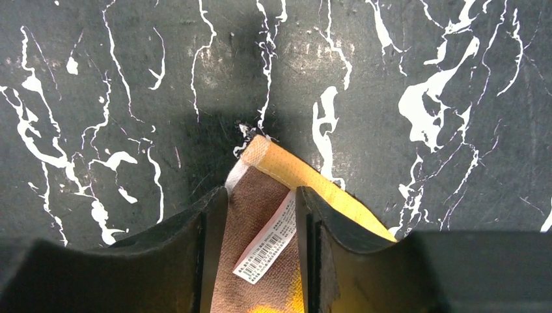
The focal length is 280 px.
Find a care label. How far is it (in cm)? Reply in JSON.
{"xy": [271, 238], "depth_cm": 14.9}
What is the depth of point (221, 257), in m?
0.154
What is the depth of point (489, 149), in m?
0.156
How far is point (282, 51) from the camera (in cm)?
13.3
